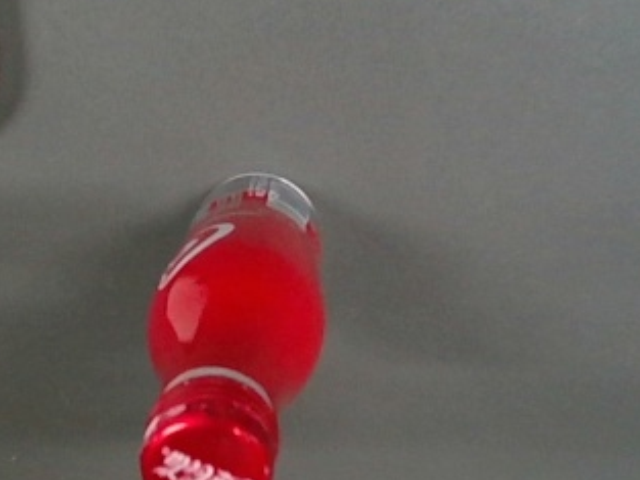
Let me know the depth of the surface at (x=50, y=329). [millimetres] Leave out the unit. 336
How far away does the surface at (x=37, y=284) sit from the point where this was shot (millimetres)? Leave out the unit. 331
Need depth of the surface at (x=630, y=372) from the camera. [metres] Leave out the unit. 0.355
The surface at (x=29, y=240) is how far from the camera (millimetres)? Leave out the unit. 325
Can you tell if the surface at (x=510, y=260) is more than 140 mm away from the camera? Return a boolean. True
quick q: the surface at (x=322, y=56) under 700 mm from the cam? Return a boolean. True
